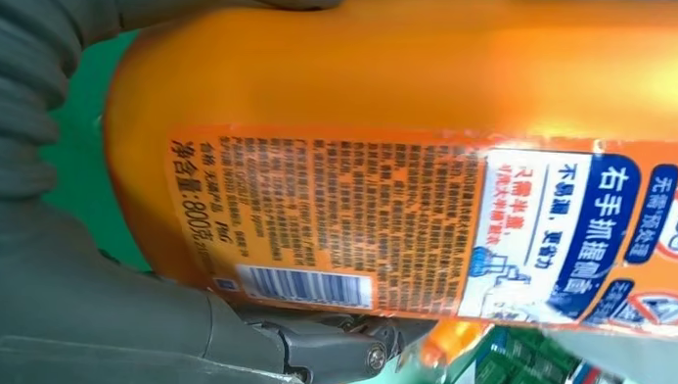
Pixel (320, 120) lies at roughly 8.2 cm from the camera.
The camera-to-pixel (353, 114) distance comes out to 8.1 cm.
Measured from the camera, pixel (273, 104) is 8.3 cm away.
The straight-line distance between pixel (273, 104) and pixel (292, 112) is 0.4 cm.
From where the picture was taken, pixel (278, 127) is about 8.3 cm away.
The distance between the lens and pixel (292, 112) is 8.3 cm.
